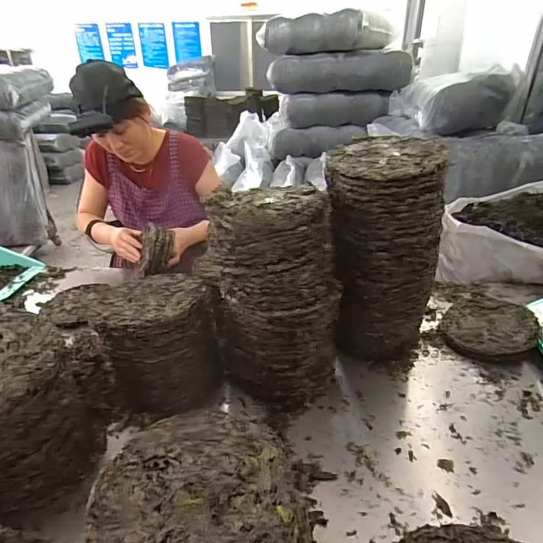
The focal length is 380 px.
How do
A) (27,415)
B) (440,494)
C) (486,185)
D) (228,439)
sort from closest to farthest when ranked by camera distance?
(228,439) < (27,415) < (440,494) < (486,185)

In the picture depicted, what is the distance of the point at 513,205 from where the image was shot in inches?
53.39

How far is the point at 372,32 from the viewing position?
2.36 meters

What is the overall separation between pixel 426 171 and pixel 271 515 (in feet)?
1.70

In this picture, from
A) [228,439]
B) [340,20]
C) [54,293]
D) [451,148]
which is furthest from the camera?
[340,20]

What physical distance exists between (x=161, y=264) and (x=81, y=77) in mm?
515

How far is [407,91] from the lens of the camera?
7.770ft

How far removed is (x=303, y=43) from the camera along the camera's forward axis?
94.70 inches

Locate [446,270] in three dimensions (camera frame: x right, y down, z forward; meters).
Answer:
(0.616, 0.000, 1.325)

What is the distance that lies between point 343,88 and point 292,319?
2408 millimetres

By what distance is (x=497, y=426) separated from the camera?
0.69 metres

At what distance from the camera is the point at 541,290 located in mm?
1183

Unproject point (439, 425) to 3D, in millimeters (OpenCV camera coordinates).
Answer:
(311, 284, 683)

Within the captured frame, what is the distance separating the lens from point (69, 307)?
3.365ft

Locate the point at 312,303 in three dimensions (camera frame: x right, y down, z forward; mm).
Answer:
(68, 53, 620)

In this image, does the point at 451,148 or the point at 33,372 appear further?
the point at 451,148

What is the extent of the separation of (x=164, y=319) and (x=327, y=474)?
0.36 meters

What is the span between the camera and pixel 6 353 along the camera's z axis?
50.2cm

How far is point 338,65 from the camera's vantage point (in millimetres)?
2484

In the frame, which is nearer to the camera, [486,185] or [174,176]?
[174,176]

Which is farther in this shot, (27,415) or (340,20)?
(340,20)

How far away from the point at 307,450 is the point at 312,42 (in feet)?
7.95

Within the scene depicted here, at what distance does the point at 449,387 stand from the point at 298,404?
0.32m
